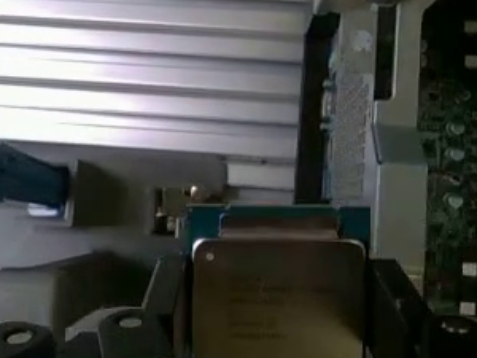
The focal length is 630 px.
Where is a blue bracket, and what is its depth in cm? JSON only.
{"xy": [2, 171], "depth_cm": 24.8}
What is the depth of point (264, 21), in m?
0.391
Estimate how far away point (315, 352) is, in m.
0.134
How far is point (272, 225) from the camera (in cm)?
14.1
